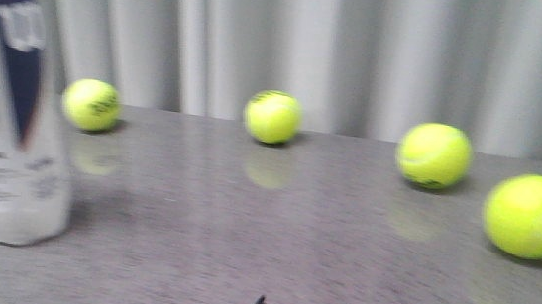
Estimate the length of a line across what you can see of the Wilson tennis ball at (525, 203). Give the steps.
Actual size ~ 6.6 cm
Endpoints: (525, 174), (525, 257)
Size in the image = 257 - 174 = 83 px
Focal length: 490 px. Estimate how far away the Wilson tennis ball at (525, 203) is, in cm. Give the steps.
Depth = focal length * actual size / size in the image = 490 * 6.6 / 83 = 39.0 cm
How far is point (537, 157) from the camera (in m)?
0.599
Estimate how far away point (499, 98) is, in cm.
58.4
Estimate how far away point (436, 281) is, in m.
0.373
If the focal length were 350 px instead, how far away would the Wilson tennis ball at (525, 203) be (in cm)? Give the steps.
Depth = focal length * actual size / size in the image = 350 * 6.6 / 83 = 27.8 cm
